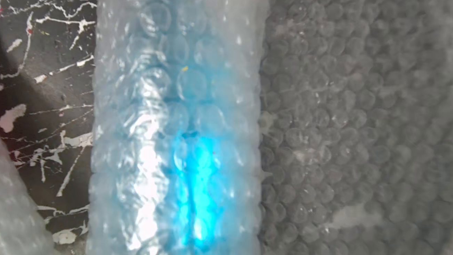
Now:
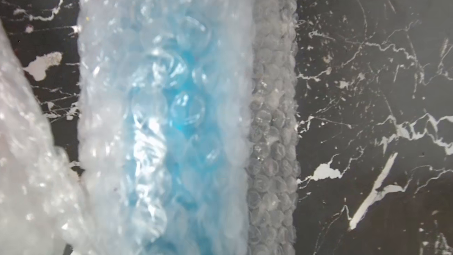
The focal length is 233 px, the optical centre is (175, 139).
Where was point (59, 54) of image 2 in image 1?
[23, 106]
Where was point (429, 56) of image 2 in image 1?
out of view
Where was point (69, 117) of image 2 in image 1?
[32, 163]
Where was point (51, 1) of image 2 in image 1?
[17, 58]
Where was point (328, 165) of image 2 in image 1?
[358, 207]
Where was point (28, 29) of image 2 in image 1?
[0, 88]
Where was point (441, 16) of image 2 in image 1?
out of view
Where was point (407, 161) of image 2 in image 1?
out of view
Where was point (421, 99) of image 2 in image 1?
out of view
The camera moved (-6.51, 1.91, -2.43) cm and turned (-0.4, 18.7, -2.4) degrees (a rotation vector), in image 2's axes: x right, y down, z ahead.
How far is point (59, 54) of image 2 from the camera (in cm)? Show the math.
Same point in image 1: (23, 106)
Lens distortion: small, but non-square pixels can throw off triangulation
Estimated depth ~ 12.6 cm
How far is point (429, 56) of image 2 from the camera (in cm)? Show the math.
Same point in image 1: out of view, so can't triangulate
Estimated depth ~ 22.6 cm
